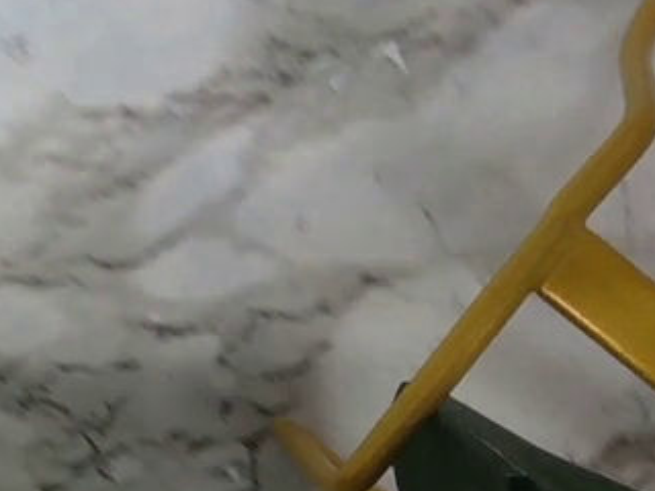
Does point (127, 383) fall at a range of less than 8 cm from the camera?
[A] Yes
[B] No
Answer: B
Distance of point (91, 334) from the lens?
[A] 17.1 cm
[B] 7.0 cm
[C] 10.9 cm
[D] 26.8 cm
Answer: A
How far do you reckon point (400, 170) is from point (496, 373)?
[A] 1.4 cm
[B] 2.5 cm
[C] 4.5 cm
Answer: C
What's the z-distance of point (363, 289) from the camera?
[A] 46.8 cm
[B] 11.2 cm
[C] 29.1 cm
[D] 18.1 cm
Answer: D
